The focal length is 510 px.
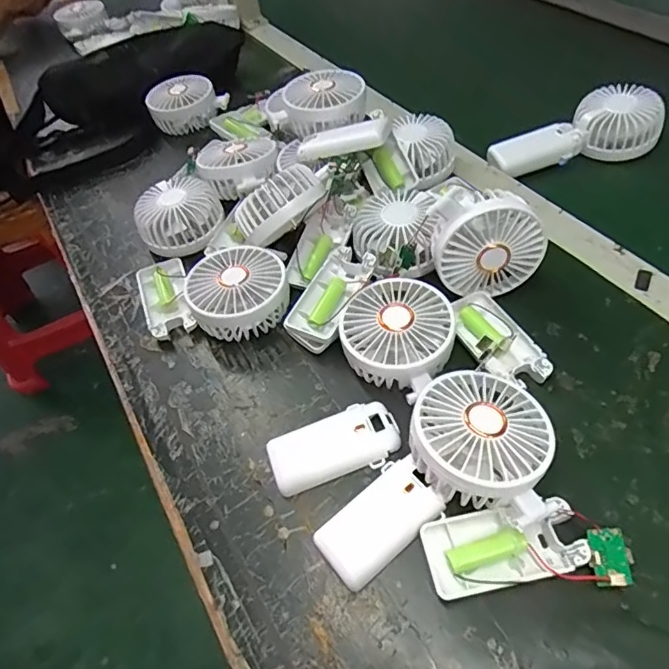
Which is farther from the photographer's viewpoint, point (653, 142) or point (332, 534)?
point (653, 142)

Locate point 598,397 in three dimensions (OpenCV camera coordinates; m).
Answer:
(0.194, 0.047, 0.380)

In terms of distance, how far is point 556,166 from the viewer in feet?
1.935

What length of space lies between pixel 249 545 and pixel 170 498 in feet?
0.238

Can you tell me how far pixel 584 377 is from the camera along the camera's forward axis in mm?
391

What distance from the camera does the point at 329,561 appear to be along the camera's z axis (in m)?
0.326

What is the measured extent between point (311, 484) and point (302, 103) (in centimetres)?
39.8

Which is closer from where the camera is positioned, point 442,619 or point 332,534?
point 442,619

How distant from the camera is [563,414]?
37.3 centimetres

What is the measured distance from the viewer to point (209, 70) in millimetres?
764

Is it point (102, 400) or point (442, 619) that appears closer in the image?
point (442, 619)

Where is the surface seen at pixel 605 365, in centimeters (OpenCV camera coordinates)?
(20.9, 2.4, 39.6)

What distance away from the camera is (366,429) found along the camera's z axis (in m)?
0.370

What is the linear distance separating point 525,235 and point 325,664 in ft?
1.080

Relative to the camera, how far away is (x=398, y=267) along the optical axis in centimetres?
42.6

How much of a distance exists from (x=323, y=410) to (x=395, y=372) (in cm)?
6.6

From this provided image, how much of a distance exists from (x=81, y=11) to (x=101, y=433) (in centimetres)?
93.7

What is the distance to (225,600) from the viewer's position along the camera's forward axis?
325 mm

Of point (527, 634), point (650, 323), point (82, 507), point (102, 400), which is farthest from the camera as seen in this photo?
point (102, 400)

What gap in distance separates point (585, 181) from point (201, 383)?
477 millimetres

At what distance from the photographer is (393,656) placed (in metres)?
0.294

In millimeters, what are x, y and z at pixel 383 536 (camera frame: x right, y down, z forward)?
(31, 128, 326)

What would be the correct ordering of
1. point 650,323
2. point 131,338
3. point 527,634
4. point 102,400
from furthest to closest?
point 102,400, point 131,338, point 650,323, point 527,634
